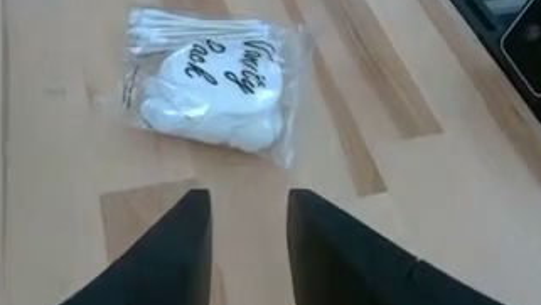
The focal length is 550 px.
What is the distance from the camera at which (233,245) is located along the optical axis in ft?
0.816

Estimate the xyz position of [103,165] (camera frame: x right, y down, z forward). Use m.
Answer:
(-0.082, 0.007, 0.262)

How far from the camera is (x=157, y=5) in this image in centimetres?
32.7

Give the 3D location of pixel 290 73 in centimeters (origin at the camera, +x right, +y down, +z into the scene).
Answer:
(1.0, -4.4, 30.5)

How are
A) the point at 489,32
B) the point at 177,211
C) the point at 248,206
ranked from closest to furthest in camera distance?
the point at 177,211
the point at 248,206
the point at 489,32

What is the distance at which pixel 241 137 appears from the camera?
10.51 inches

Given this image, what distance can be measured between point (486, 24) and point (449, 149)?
106 mm

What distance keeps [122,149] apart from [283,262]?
96 millimetres

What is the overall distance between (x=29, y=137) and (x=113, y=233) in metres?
0.071

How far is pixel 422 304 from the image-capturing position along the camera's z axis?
0.066 meters

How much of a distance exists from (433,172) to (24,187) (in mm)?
200

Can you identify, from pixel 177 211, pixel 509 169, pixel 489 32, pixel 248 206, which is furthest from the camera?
pixel 489 32

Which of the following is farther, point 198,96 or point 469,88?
point 469,88

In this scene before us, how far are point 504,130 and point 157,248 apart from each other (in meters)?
0.269

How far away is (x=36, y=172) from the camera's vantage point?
0.255 m

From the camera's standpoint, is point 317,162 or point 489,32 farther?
point 489,32

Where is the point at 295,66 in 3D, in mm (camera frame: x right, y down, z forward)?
(13, -49, 310)

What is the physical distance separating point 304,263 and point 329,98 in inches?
8.58

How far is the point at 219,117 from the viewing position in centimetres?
26.4

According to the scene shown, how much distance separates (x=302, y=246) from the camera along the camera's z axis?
0.304 feet

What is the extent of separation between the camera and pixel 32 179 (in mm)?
253

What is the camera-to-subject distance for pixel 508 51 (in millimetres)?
319
